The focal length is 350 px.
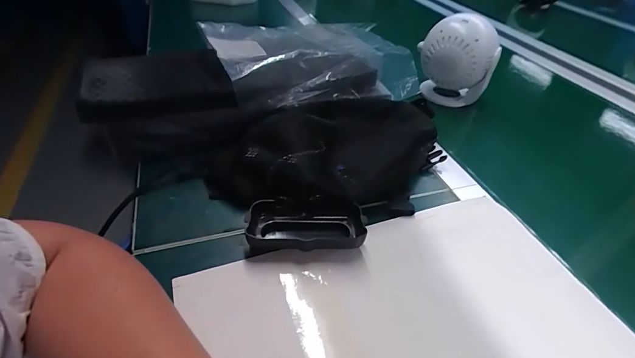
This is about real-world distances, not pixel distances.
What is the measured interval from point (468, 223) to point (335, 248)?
0.150m

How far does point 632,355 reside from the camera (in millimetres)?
273

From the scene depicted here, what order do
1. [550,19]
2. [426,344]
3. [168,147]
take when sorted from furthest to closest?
[550,19] → [168,147] → [426,344]

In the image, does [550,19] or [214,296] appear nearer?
[214,296]

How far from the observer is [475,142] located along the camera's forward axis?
65.3 centimetres

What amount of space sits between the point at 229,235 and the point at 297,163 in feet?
0.329

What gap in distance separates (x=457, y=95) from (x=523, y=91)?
0.358 ft

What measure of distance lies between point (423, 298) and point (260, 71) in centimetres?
28.9

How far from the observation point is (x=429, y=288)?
0.314 m

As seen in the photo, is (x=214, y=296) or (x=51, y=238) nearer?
(x=51, y=238)

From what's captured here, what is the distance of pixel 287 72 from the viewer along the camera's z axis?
407mm

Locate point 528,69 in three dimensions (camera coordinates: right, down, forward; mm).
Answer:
(353, -183, 582)

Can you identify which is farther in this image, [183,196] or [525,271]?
[183,196]

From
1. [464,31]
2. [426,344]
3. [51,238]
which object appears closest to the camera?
[51,238]

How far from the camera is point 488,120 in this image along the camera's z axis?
0.626 meters

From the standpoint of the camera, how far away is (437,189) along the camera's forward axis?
0.417 metres

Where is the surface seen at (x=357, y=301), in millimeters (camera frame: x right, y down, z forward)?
(35, 105, 299)

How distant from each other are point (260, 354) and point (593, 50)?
1406 mm

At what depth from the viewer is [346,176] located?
0.373m

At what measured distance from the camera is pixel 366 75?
1.518ft

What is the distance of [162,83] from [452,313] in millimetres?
436

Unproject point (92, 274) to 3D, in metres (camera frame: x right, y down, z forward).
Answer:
(-0.157, 0.067, 0.242)

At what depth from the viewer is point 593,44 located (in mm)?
1127
